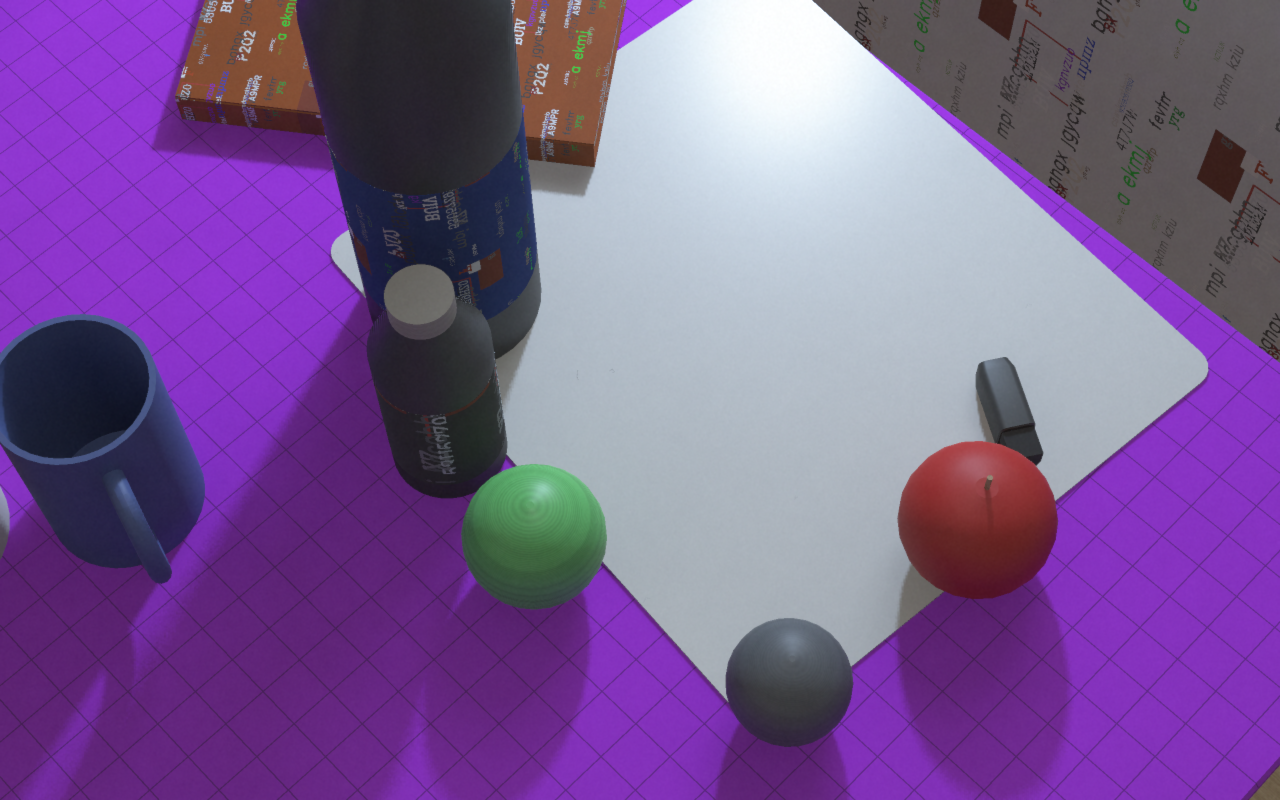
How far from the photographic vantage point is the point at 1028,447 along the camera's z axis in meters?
0.996

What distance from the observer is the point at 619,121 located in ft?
3.644

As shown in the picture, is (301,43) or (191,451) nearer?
(191,451)

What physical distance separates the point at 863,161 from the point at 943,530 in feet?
0.813

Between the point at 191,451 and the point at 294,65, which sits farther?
the point at 294,65

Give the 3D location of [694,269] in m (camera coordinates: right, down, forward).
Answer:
(0.028, -0.067, 1.066)

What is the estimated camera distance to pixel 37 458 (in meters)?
0.898

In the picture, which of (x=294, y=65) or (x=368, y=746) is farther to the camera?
(x=294, y=65)

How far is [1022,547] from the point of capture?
92.9 centimetres

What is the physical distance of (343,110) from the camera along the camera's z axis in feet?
2.833

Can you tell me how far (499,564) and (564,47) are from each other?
0.317m

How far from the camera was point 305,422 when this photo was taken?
3.375 ft

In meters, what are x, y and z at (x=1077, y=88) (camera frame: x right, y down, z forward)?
(0.324, -0.231, 1.548)

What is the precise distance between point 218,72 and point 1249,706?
0.610 meters

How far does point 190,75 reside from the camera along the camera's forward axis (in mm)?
1105

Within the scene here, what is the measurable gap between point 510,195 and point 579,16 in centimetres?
21.4

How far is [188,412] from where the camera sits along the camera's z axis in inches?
40.63
